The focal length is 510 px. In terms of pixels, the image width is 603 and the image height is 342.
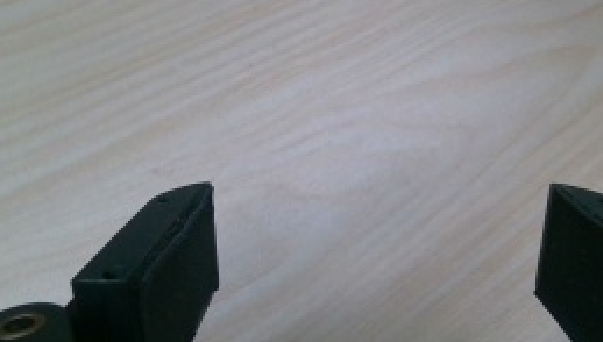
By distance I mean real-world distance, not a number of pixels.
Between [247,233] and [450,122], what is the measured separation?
0.072 metres

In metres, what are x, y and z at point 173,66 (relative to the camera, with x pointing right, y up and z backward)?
(-0.042, 0.035, -0.173)

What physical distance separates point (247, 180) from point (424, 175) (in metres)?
0.053

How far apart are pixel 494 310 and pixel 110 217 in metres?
0.109

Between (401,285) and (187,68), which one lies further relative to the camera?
(187,68)

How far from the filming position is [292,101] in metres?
0.164

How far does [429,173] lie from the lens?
0.490 feet

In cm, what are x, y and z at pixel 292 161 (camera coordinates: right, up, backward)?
(-0.3, 0.3, -15.3)

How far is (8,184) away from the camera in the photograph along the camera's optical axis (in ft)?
0.502

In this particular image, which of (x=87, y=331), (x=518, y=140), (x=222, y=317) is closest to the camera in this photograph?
(x=87, y=331)

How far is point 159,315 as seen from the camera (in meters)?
0.074

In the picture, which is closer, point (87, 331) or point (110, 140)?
point (87, 331)

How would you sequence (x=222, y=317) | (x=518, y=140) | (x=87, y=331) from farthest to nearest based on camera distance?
(x=518, y=140) → (x=222, y=317) → (x=87, y=331)

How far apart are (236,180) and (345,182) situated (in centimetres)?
3.2

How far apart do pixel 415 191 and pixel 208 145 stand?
2.53 inches

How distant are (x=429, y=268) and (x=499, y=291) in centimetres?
2.0

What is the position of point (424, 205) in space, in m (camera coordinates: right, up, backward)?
(0.036, -0.010, -0.144)

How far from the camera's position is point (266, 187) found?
5.88 inches

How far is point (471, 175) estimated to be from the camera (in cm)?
14.9

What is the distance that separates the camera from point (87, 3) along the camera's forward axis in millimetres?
189

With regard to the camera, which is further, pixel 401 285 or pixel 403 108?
pixel 403 108

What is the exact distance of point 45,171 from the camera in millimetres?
155

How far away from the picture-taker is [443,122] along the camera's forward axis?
0.519ft
